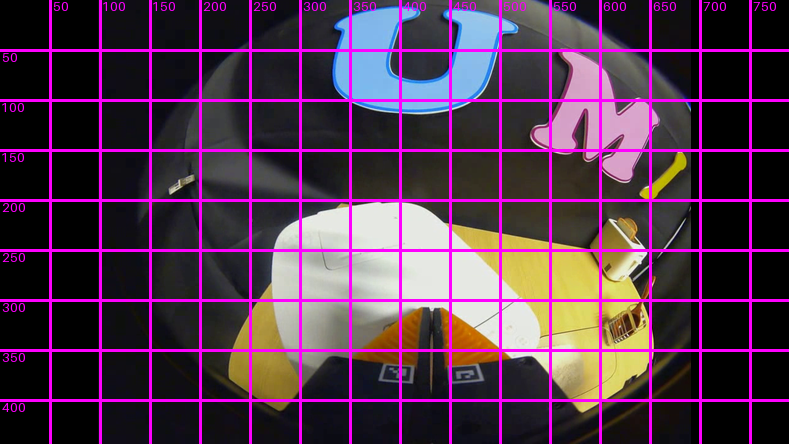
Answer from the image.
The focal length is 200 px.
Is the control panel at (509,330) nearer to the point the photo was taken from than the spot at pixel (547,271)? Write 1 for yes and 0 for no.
1

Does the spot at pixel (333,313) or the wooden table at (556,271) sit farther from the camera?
wooden table at (556,271)

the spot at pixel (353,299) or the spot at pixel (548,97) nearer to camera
spot at pixel (353,299)

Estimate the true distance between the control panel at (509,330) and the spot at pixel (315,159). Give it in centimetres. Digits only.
52.5

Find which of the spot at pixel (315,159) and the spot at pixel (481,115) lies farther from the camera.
spot at pixel (315,159)

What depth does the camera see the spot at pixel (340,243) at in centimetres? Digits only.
22.0

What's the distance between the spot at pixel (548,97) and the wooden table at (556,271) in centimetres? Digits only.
50.6

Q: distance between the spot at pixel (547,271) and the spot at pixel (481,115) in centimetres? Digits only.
47.8

